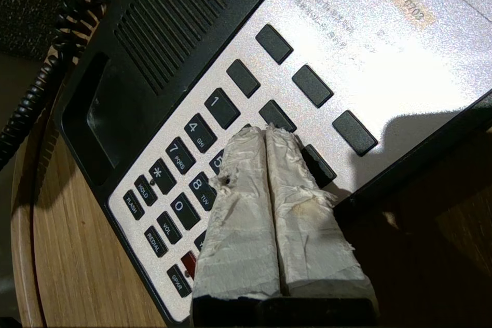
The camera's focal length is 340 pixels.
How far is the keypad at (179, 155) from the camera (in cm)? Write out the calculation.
Physical size ≈ 1.4 cm
Opposite edges: (171, 143), (189, 169)
Size in the image = √((189 − 171)² + (169 − 143)²) = 32 px
Distance from the camera = focal length × physical size / size in the image = 340 × 1.4 / 32 = 14.9 cm
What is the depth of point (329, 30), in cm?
11.4
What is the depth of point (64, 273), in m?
0.256
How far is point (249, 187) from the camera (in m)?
0.093
